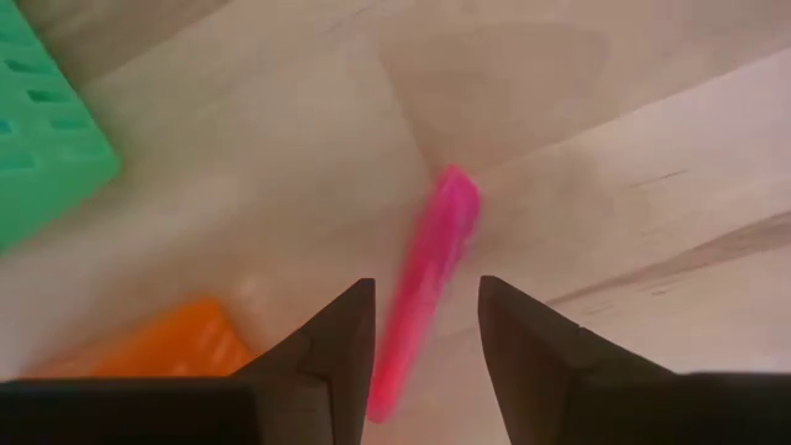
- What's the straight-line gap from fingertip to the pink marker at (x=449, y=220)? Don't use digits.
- Two centimetres.
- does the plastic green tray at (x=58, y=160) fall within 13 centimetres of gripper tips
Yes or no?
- Yes.
